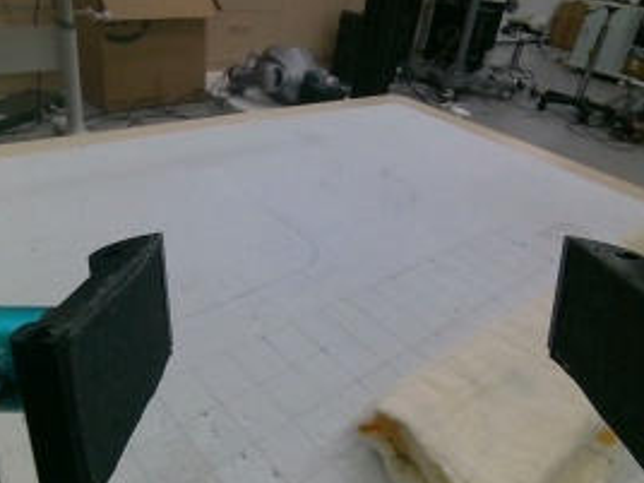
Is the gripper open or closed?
The gripper is open, with its two fingers wide apart.
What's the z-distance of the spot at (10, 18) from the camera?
2.06 meters
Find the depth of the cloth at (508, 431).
0.21 meters
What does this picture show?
A robot gripper's two dark fingers are held open over a white table with a cream cloth on it, in a cluttered room.
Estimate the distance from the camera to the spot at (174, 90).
2.48 meters
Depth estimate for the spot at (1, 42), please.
1.63 meters
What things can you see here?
Gripper fingers, a white table, a cream cloth, a cardboard box, cables
